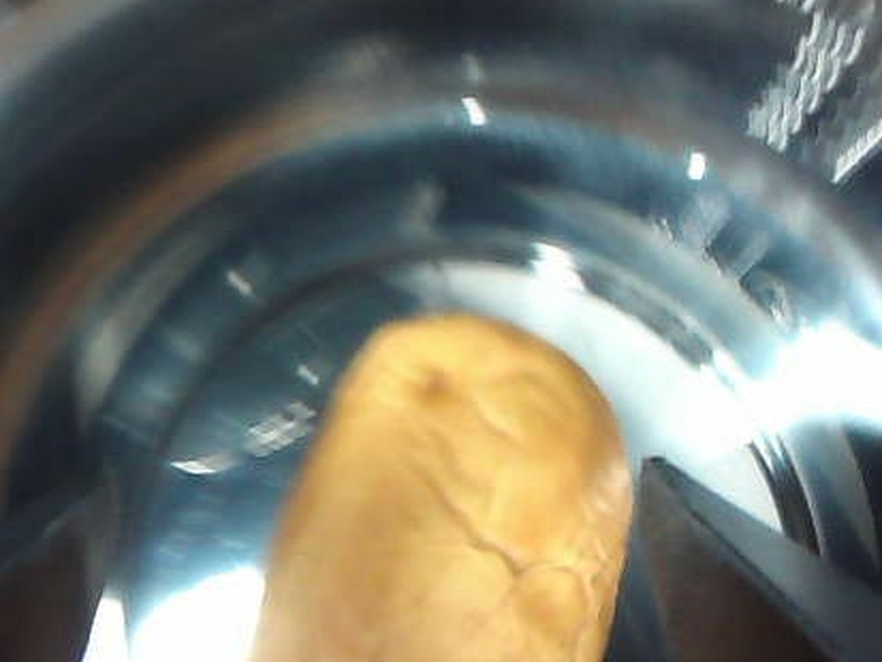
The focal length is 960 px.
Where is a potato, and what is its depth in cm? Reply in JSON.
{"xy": [447, 562], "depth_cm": 12.6}
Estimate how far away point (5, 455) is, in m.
0.192
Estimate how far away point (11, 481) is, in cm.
19.3
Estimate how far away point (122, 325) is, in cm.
20.2
